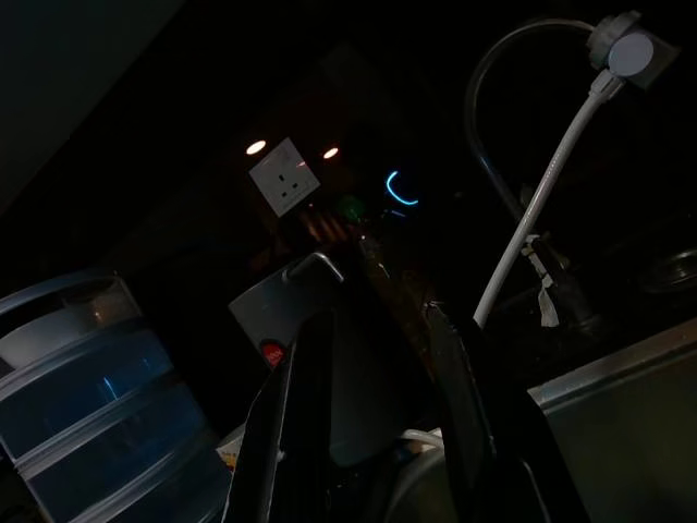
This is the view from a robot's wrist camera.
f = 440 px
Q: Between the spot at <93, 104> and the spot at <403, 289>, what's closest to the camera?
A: the spot at <403, 289>
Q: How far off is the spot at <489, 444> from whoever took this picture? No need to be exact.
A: approximately 0.06 m
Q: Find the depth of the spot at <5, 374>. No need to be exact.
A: approximately 0.59 m
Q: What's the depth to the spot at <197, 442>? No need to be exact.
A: approximately 0.64 m
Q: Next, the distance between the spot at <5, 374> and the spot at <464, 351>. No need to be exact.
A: approximately 0.72 m
